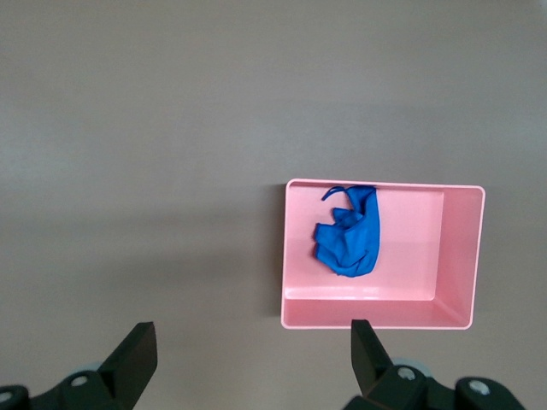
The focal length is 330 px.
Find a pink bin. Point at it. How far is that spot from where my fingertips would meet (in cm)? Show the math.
Where the fingertips would meet: pixel (253, 326), depth ≈ 16.4 cm
Pink bin: pixel (419, 286), depth ≈ 64.1 cm
Forward = object depth − fingertip depth = 64.1 − 16.4 = 47.7 cm
Right of the fingertips ≈ 29.1 cm
Down from the fingertips ≈ 9.7 cm
Straight-line distance = √(forward² + right² + down²) = √(47.7² + 29.1² + 9.7²) = 56.7 cm
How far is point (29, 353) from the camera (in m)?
0.615
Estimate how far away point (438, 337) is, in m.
0.657
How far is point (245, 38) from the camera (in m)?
0.575
